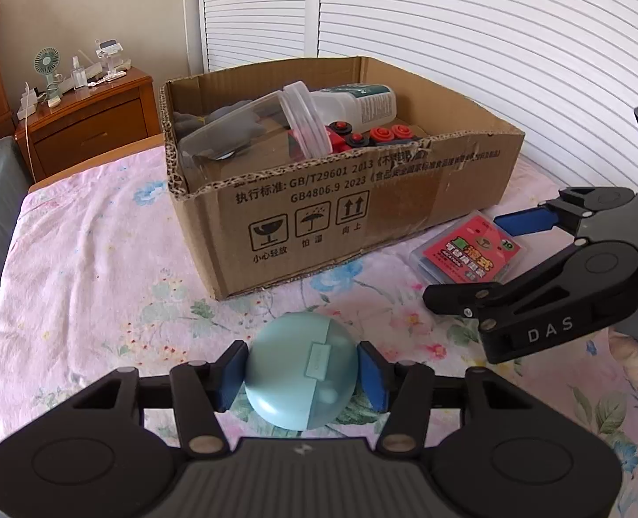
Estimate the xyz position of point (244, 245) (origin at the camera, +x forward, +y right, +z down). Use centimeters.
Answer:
(16.0, -3.7, -0.7)

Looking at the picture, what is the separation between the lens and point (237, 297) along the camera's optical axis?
18.5cm

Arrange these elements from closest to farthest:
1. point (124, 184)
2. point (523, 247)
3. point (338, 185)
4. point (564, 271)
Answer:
point (564, 271) → point (338, 185) → point (523, 247) → point (124, 184)

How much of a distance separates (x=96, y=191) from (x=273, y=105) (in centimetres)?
20.1

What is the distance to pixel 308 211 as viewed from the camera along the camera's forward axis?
16.4 centimetres

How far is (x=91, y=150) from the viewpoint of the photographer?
81.3 cm

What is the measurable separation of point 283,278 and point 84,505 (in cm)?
16.3

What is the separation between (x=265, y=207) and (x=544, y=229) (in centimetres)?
19.9

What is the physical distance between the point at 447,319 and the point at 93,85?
1196mm

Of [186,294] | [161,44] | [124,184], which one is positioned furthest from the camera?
[161,44]

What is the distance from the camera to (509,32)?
0.352m

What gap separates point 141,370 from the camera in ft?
0.483

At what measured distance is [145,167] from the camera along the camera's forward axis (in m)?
0.284

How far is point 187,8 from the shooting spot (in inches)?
38.87

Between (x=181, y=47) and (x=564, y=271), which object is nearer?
(x=564, y=271)

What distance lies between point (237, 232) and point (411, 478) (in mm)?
128

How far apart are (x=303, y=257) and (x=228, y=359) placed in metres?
0.085

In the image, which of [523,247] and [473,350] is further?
[523,247]

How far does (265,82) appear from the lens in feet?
1.089

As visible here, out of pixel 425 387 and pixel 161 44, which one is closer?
pixel 425 387

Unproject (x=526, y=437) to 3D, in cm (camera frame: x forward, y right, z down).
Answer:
(5.3, 4.6, 3.9)

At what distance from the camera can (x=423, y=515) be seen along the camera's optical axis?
39 millimetres

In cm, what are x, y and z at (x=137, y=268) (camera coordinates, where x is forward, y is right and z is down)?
(19.7, -12.2, 0.6)
